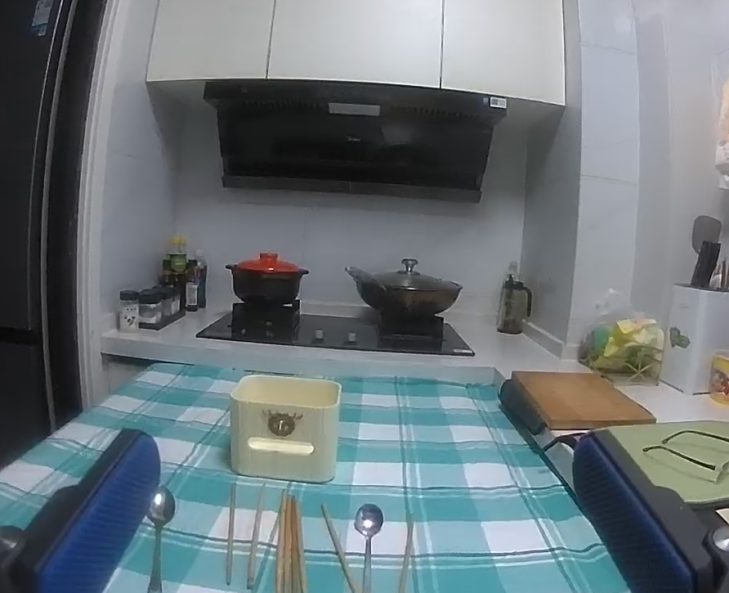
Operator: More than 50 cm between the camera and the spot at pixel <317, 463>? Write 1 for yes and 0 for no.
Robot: 1
